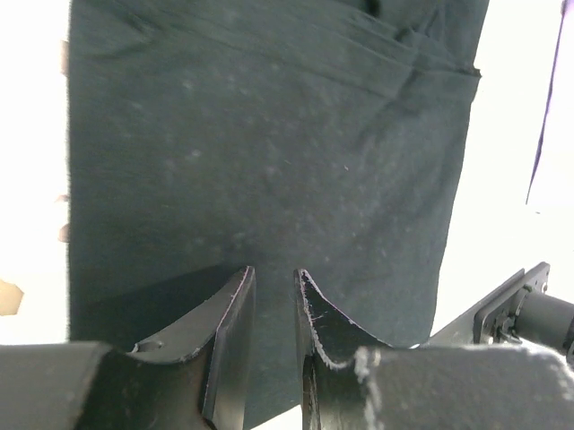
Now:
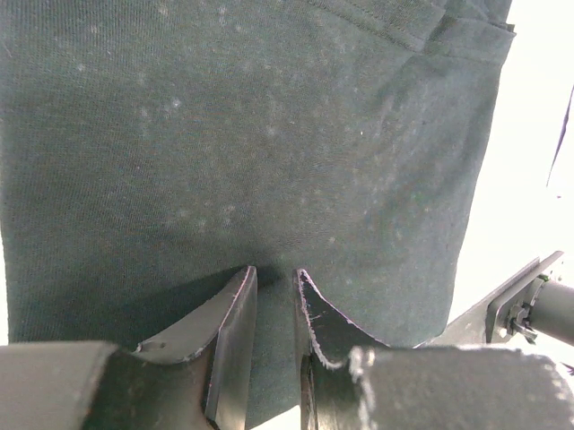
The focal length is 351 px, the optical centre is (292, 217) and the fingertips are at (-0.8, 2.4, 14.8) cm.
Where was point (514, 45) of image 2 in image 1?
[481, 85]
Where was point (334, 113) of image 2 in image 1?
[323, 153]
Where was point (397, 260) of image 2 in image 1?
[383, 275]
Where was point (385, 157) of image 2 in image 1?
[368, 186]
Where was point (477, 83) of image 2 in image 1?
[448, 119]
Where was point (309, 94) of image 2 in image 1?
[301, 139]
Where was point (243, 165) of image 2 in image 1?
[249, 198]
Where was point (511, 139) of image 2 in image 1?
[487, 163]
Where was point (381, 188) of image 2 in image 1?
[367, 213]
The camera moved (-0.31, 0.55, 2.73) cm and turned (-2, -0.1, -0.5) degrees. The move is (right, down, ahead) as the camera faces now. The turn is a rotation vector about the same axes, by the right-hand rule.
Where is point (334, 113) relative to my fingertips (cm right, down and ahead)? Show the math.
Match in image 1: (323, 153)
Lens distortion: small
Without the rotation = (323, 153) rotated by (2, 0.1, 0.5) degrees = (324, 141)
Parallax in y = 141 − 113 = 28 px
Pixels from centre = 141 − 217 = -76 px
Depth = (focal length × move down − pixels from centre × move ahead) ÷ parallax = (351 × 0.55 − (-76) × 2.73) ÷ 28 = (193.05 − (-207.48)) ÷ 28 = 400.53 ÷ 28 = 14.3 cm
Right of the camera = (x − centre x) × depth ÷ focal length = (334 − 292) × 14.3 ÷ 351 = 1.7 cm
Down from the camera = (y − centre y) × depth ÷ focal length = (113 − 217) × 14.3 ÷ 351 = -4.2 cm
From the fingertips = (right, down, depth) − fingertips = (1.7, -4.2, 14.3) − (-0.8, 2.4, 14.8) = (2.5, -6.6, -0.5) cm
Is that point where the fingertips would close? no
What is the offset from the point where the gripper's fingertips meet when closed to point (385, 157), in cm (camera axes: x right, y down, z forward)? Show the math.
Match in image 1: (368, 186)
Lens distortion: small
Without the rotation = (368, 186) rotated by (2, 0.1, 0.5) degrees = (369, 174)
Parallax in y = 174 − 157 = 17 px
Pixels from centre = 174 − 217 = -43 px
Depth = (focal length × move down − pixels from centre × move ahead) ÷ parallax = (351 × 0.55 − (-43) × 2.73) ÷ 17 = (193.05 − (-117.39)) ÷ 17 = 310.44 ÷ 17 = 18.3 cm
Right of the camera = (x − centre x) × depth ÷ focal length = (385 − 292) × 18.3 ÷ 351 = 4.8 cm
Down from the camera = (y − centre y) × depth ÷ focal length = (157 − 217) × 18.3 ÷ 351 = -3.1 cm
From the fingertips = (right, down, depth) − fingertips = (4.8, -3.1, 18.3) − (-0.8, 2.4, 14.8) = (5.6, -5.5, 3.5) cm
Is that point where the fingertips would close? no
